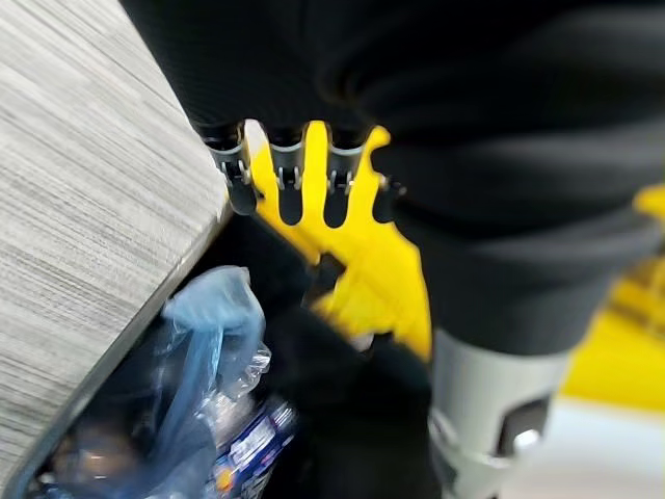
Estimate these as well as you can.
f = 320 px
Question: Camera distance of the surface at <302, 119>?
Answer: 93 mm

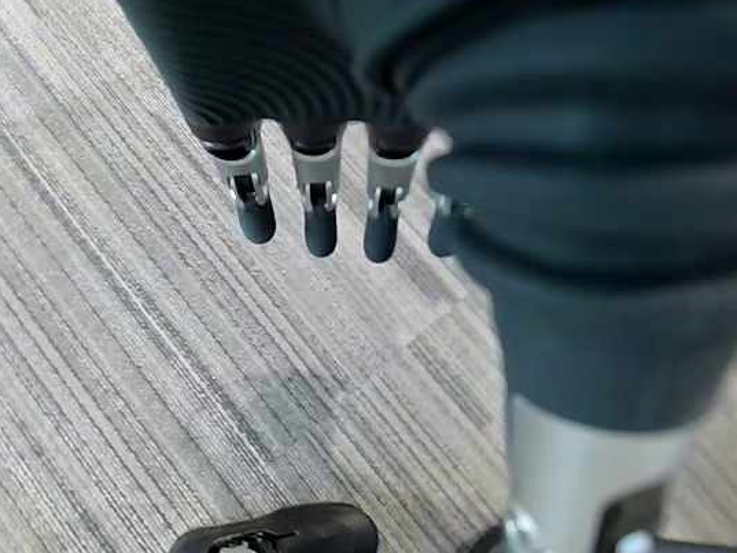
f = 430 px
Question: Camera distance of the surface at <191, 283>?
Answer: 448 mm

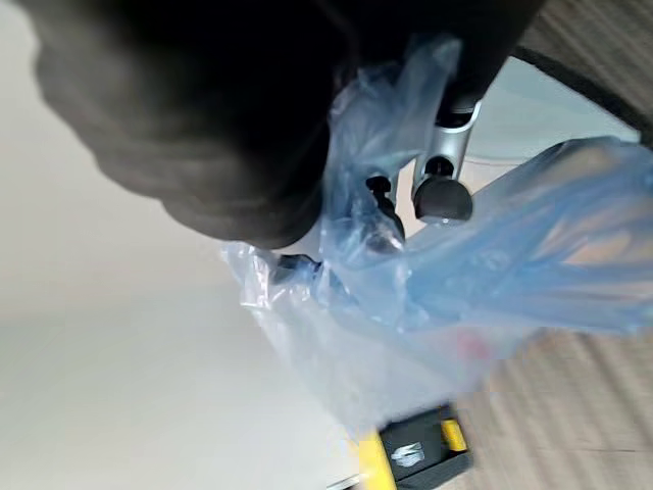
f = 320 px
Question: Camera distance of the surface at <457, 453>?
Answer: 1250 mm

